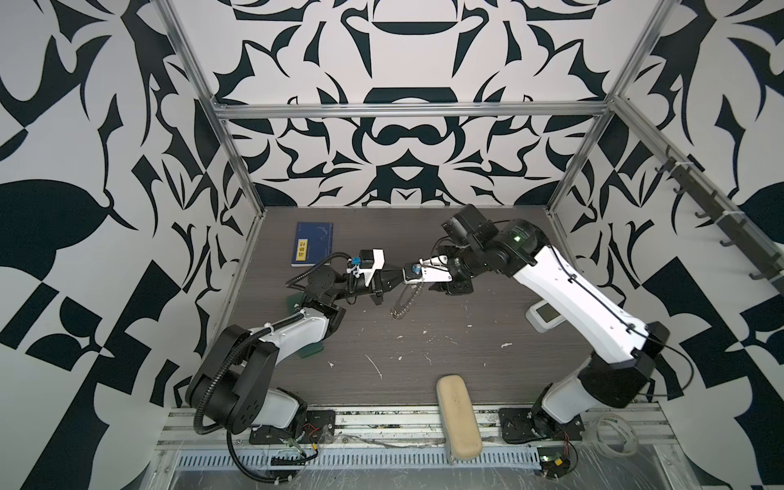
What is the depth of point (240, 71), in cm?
86.7
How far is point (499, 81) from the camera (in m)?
0.89
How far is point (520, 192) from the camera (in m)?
1.23
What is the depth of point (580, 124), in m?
1.01
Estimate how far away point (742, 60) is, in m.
0.60
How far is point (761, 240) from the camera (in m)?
0.56
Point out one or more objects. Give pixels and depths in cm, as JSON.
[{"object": "white coiled cable", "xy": [632, 442], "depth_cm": 70.5}, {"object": "beige eyeglass case", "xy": [462, 437], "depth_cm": 71.1}, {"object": "white cable duct", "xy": [509, 457], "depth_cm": 71.8}, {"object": "blue booklet", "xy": [313, 243], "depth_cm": 110.3}, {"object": "small circuit board", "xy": [553, 459], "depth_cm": 72.3}]
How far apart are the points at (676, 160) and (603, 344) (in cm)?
54.8
